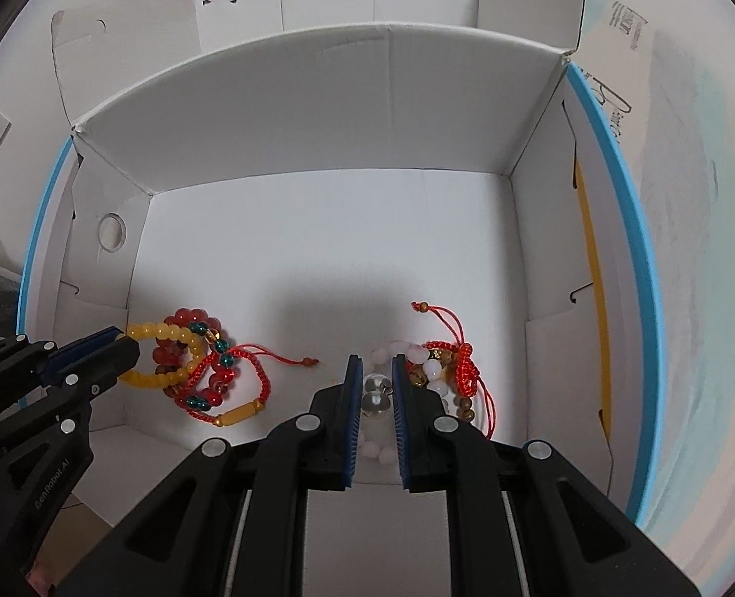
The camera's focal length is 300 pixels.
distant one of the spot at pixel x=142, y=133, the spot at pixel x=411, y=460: spot at pixel x=142, y=133
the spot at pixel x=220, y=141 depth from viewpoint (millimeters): 176
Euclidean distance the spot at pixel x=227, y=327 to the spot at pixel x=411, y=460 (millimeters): 170
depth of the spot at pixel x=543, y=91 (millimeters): 118
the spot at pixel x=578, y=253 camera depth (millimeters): 117
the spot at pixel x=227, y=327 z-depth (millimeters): 198
